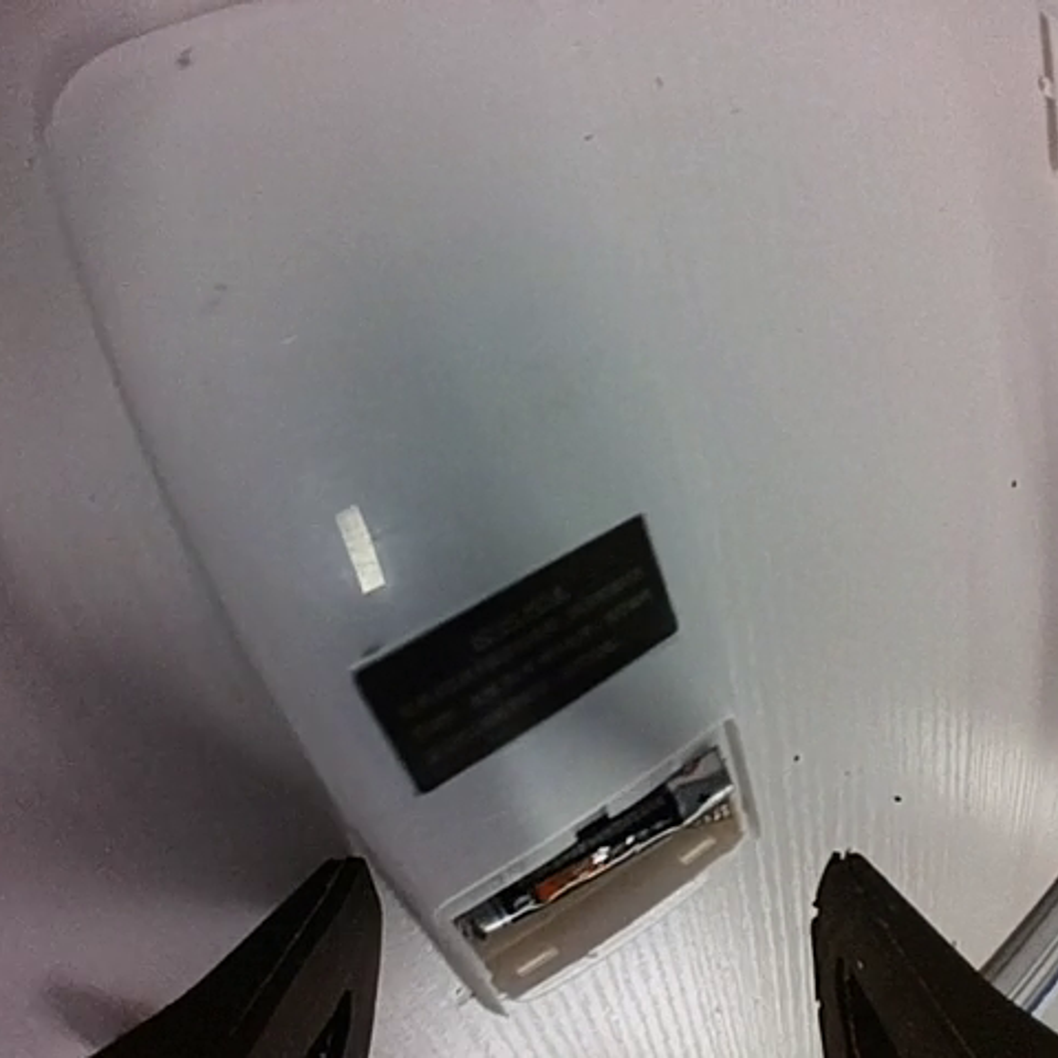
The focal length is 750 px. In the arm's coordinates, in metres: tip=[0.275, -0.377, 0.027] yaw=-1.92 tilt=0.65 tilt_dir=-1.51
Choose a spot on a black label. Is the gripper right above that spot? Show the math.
Black label: at (470, 684)
Where the gripper would land: (579, 892)
Error right in the picture ~ -0.014 m
Error up in the picture ~ 0.036 m
Picture right, in the arm's axes = (cos(yaw), sin(yaw)) = (cos(-1.92), sin(-1.92)) = (-0.342, -0.940)
Picture up, in the arm's axes = (-sin(yaw), cos(yaw)) = (0.940, -0.342)
Move = error right * picture right + error up * picture up = -0.014 * (-0.342, -0.940) + 0.036 * (0.940, -0.342) = (0.039, 0.001) m
New position = tip + move = (0.275, -0.377) + (0.039, 0.001) = (0.314, -0.376) m
Distance to move = sqrt(0.039**2 + 0.001**2) = 0.039 m
Lined up (within 0.02 m)? 0.039 >= 0.02, so no
